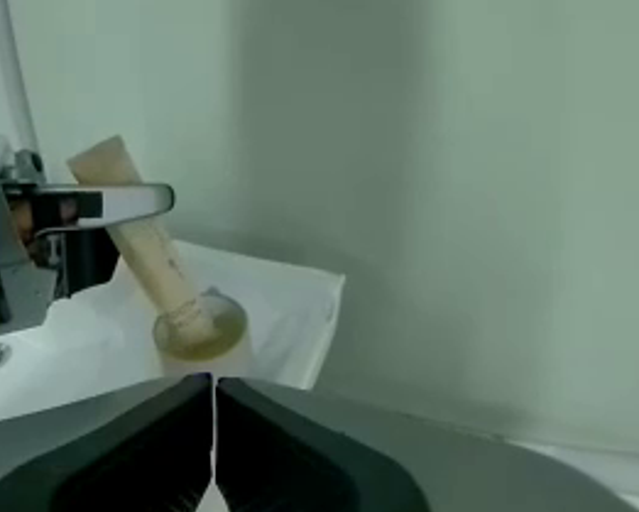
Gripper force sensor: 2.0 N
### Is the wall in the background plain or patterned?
Plain, with soft shadows

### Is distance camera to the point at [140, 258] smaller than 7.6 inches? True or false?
False.

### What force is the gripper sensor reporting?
The gripper sensor is reporting a force of 2.0 N.

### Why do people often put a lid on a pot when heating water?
A lid traps heat and steam, so the water boils faster.

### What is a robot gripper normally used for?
Grasping and moving objects

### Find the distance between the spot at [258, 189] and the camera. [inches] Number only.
21.6

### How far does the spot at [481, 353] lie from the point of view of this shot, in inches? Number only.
23.7

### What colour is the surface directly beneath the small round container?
White

